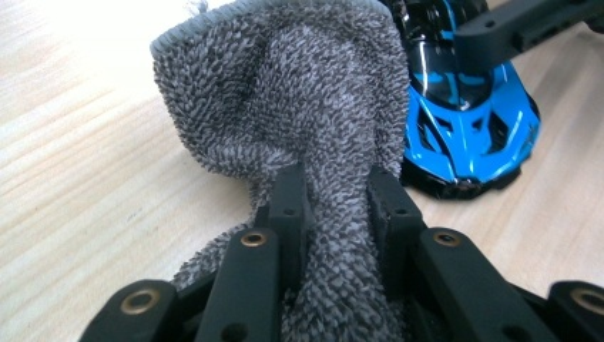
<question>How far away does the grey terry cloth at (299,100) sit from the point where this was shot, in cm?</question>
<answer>9.1 cm</answer>
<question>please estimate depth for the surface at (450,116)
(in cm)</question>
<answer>12.8 cm</answer>
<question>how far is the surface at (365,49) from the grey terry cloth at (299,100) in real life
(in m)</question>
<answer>0.027 m</answer>
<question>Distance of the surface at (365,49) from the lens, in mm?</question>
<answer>96 mm</answer>
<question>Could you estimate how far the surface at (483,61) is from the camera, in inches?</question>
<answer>4.5 in</answer>
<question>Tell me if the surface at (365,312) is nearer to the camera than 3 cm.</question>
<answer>no</answer>
